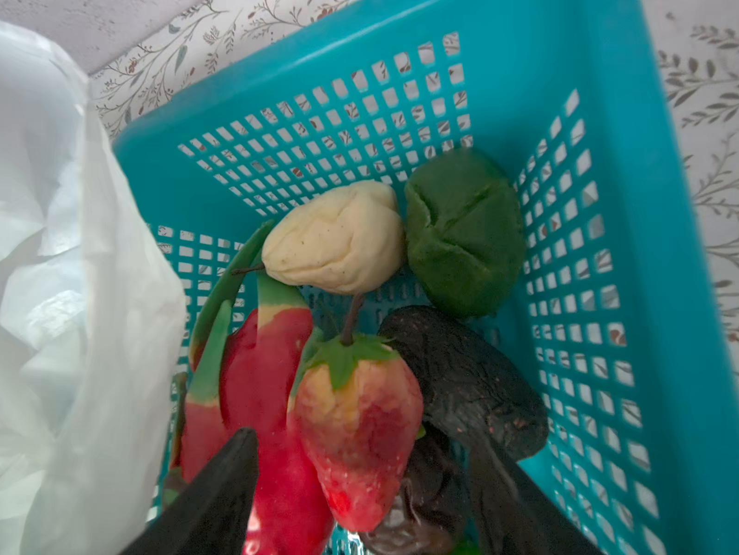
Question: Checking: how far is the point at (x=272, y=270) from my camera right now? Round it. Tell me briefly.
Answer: 18cm or so.

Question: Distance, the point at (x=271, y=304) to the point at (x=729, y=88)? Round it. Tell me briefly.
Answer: Roughly 26cm.

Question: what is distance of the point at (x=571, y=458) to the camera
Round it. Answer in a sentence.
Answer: It's 14cm away.

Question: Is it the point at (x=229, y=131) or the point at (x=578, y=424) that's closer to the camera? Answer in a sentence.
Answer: The point at (x=578, y=424) is the nearer one.

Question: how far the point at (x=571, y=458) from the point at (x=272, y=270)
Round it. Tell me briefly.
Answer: roughly 17cm

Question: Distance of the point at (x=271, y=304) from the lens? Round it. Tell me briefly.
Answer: Close to 17cm.

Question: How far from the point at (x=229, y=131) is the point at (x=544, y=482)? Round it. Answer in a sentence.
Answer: The distance is about 25cm.

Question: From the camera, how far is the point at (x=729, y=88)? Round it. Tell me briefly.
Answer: Approximately 16cm.

